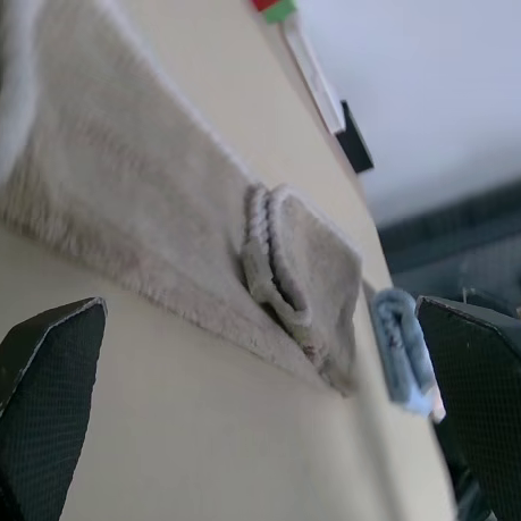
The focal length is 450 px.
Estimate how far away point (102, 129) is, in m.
0.158
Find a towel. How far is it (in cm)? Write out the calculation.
Position in the image: (398, 334)
Edges: (389, 289), (418, 412)
Apparent span = √((418 − 389)² + (412 − 289)²) = 126 px
Actual span ≈ 15.5 cm
Depth = focal length × actual span ÷ apparent span = 450 × 15.5 ÷ 126 = 55.4 cm
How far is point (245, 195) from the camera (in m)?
0.270
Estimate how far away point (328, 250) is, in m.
0.351
